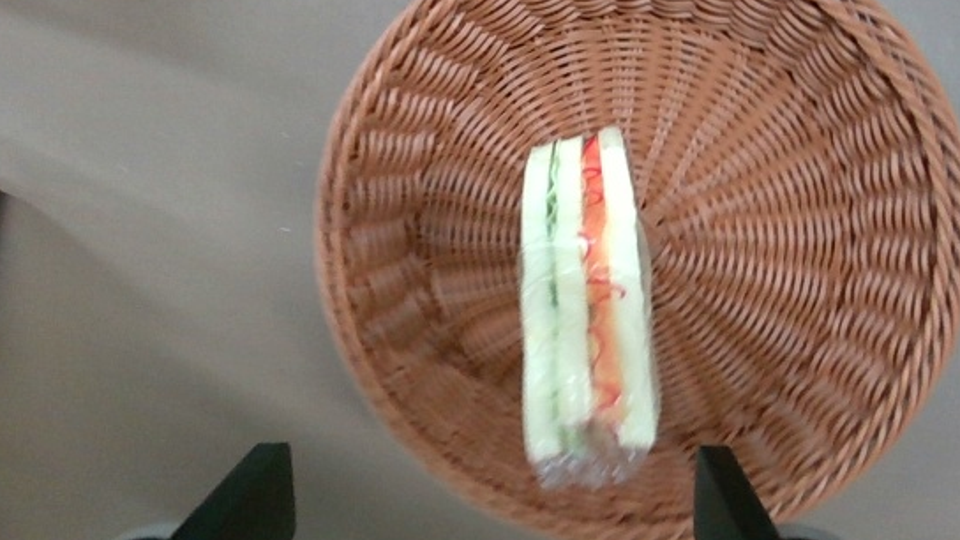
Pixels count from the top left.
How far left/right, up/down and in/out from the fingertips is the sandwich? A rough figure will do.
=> right 27mm / up 6mm / forward 113mm
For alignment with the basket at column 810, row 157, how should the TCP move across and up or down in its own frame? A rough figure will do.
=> right 139mm / up 62mm
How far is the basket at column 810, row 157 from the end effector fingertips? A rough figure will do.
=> 233mm
